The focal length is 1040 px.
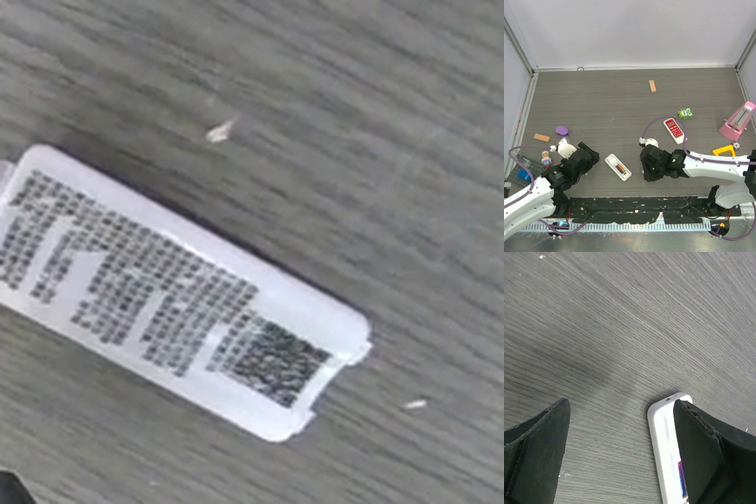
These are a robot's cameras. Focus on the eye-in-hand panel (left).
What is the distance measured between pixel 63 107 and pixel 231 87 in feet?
0.076

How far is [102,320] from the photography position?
0.153 metres

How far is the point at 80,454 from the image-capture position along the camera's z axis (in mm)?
166

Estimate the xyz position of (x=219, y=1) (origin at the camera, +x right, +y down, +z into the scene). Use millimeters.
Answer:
(-5, -33, 145)

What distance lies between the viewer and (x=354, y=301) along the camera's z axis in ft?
0.518

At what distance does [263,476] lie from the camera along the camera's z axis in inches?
6.57

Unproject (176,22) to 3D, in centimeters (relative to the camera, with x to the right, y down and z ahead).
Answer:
(-1.1, -3.1, 14.5)

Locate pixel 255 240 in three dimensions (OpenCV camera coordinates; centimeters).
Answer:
(0.0, -0.1, 15.5)

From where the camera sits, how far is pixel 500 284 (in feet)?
0.515

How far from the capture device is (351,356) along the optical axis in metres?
0.159

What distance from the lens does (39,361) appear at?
16.1 centimetres

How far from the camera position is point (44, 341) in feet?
0.526

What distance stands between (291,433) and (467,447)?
2.5cm

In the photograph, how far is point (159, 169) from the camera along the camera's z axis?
0.498 ft
